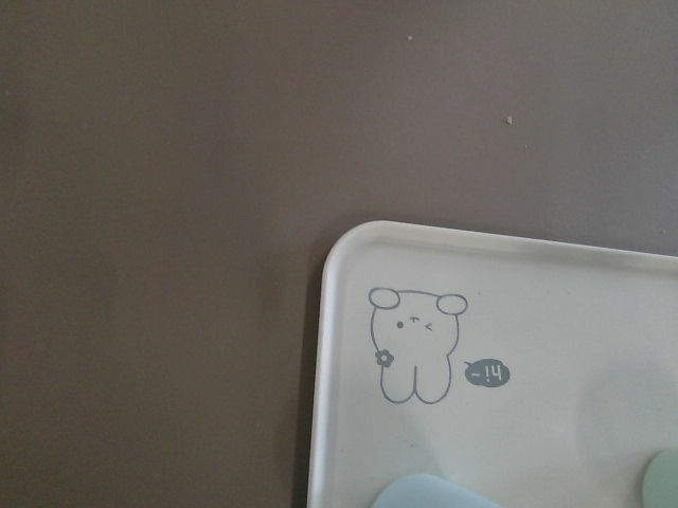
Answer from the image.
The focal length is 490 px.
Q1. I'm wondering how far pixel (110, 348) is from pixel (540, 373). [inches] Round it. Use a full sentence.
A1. The vector from pixel (540, 373) to pixel (110, 348) has a length of 10 inches.

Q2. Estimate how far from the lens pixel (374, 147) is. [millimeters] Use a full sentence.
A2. From the viewpoint of this photo, pixel (374, 147) is 294 millimeters away.

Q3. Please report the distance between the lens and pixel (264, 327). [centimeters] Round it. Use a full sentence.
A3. The distance between the lens and pixel (264, 327) is 27 centimeters.

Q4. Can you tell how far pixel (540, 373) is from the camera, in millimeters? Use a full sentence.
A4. Pixel (540, 373) sits 298 millimeters from the camera.

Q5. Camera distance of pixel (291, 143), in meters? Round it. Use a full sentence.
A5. The estimated depth of pixel (291, 143) from the camera is 0.28 meters.

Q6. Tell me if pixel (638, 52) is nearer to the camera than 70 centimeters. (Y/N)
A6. Y

